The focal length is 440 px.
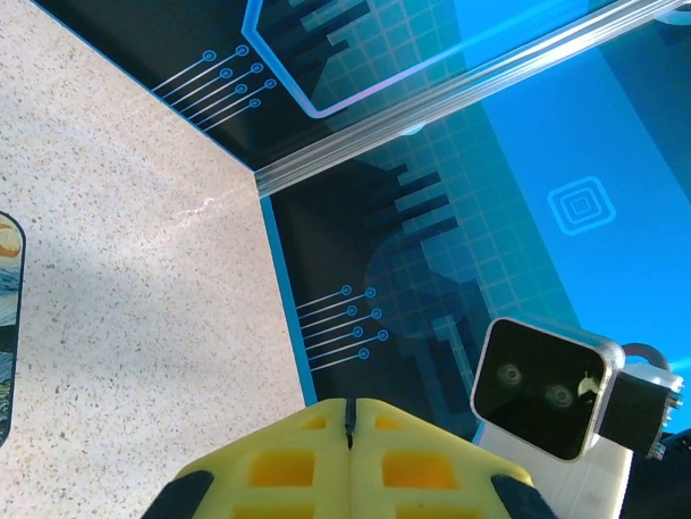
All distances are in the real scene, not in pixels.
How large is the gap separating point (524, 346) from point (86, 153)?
436 mm

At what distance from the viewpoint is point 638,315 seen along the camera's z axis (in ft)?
1.932

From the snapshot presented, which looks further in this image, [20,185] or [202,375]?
[202,375]

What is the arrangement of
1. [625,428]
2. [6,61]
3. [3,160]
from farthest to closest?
[6,61] → [3,160] → [625,428]

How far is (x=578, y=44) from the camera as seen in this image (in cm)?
69.0

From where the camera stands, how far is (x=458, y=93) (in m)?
0.736

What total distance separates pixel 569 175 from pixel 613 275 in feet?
0.533

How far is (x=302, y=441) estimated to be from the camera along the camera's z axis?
72 mm

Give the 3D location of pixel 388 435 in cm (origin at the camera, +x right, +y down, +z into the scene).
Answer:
(0.7, 2.9, 7.4)

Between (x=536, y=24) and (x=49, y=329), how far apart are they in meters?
0.750

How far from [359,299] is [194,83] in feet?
1.344

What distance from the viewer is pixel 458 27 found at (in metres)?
0.647

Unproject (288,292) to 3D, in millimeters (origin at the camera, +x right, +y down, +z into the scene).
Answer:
(-99, 57, 773)

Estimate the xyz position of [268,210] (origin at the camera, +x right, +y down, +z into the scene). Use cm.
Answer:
(-14.4, -9.1, 82.7)

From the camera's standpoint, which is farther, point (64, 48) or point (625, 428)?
point (64, 48)

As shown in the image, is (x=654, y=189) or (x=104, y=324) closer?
(x=104, y=324)

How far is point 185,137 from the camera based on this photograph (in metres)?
0.615

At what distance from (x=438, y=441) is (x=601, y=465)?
117mm

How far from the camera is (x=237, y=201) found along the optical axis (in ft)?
2.289

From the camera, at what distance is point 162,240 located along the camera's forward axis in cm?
48.7

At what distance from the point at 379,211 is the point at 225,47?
0.349 meters

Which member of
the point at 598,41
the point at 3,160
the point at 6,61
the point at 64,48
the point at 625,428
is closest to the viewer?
the point at 625,428

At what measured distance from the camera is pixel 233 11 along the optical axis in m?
0.530
